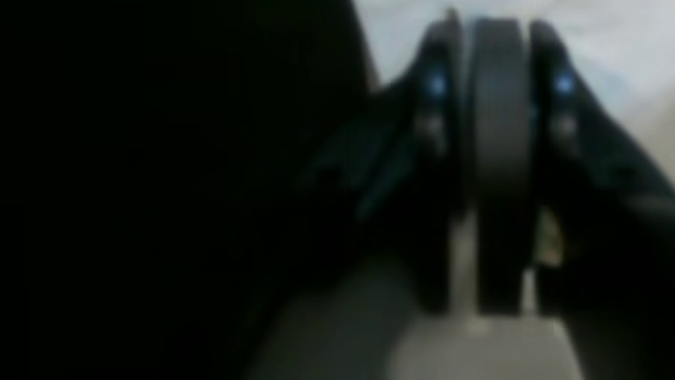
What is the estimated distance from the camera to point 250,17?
223 millimetres

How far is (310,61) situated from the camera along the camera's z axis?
0.215m

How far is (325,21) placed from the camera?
21.0cm

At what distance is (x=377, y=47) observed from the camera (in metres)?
0.202
